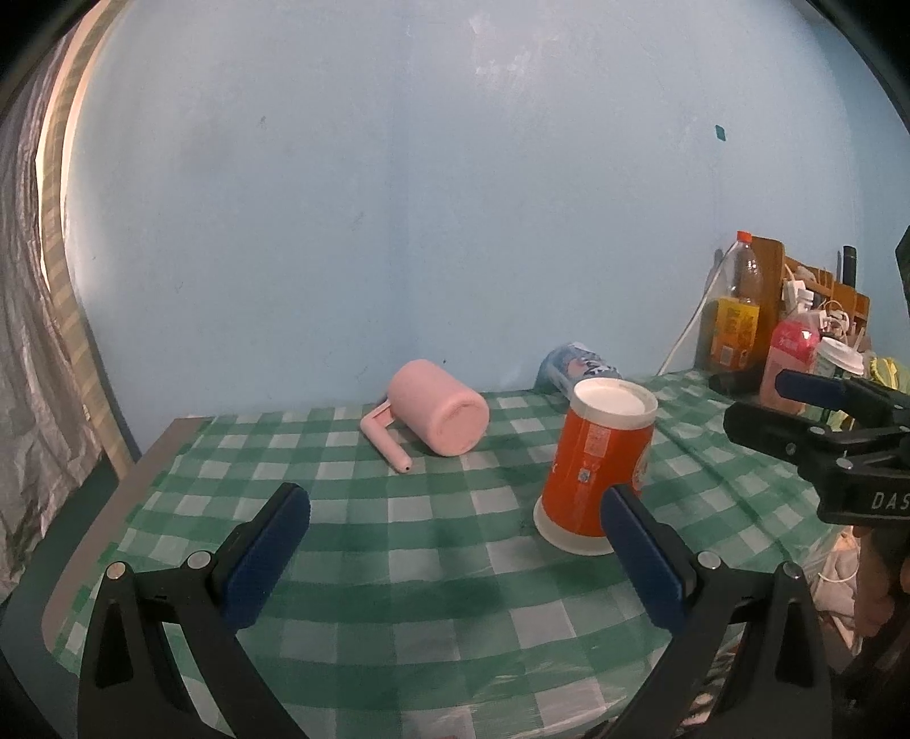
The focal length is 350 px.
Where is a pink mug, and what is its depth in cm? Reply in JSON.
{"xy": [437, 406], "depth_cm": 31.9}
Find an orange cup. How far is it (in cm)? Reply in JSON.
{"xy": [608, 430], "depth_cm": 19.6}
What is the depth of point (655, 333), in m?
0.512
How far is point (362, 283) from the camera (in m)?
0.404
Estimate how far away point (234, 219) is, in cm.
33.5
